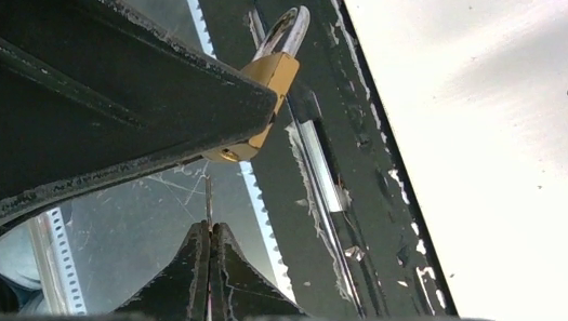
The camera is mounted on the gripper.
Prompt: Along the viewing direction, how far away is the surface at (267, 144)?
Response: That's 37.4 cm.

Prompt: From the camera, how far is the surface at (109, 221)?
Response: It's roughly 52.6 cm from the lens.

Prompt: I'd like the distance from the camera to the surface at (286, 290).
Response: Estimated at 37.8 cm.

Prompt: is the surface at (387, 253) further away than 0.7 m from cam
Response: no

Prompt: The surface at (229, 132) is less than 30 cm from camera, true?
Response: yes

